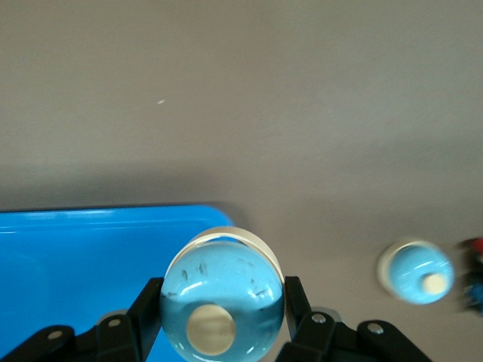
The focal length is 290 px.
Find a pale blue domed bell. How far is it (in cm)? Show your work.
Pixel: (223, 298)
Edge pixels: (160, 294), (284, 294)
Apparent span = 284 - 160 = 124 px
True span ≈ 5.5 cm
Distance from the camera = focal length × true span / apparent span = 290 × 5.5 / 124 = 12.9 cm
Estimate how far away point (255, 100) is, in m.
0.294
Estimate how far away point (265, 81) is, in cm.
29.3
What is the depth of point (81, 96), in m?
0.289
